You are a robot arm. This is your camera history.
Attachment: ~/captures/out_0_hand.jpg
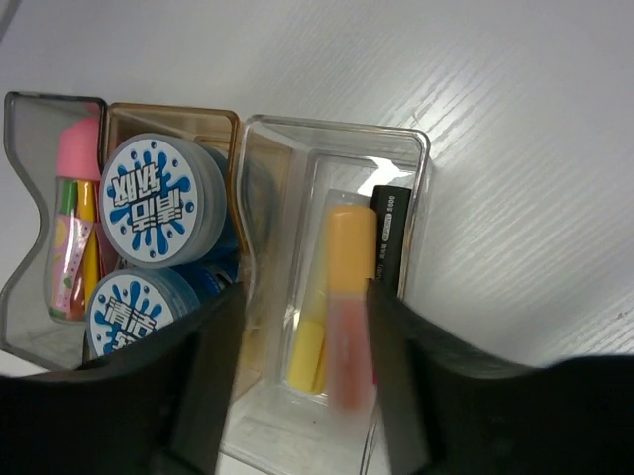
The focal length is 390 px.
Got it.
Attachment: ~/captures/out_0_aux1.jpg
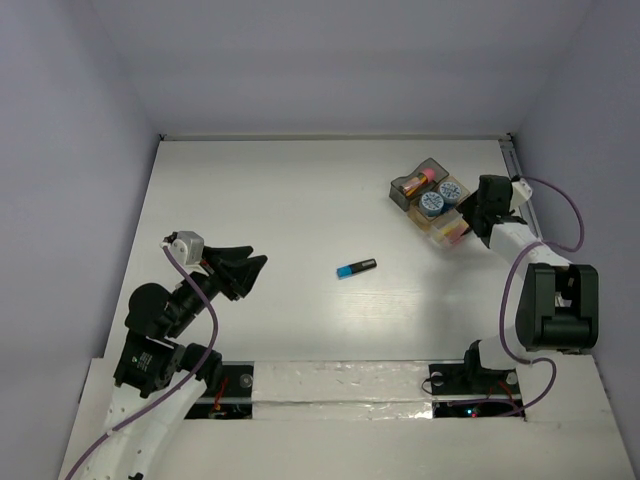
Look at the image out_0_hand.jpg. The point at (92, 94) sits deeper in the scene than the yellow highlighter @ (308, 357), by 7.9cm.
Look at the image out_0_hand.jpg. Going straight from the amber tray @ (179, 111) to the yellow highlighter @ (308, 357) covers 14.0cm.
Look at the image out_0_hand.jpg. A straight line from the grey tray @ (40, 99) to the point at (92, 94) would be 7.6cm long.
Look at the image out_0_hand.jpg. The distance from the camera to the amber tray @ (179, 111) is 17.9cm.
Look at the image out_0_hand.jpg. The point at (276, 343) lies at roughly 24.1cm from the camera.
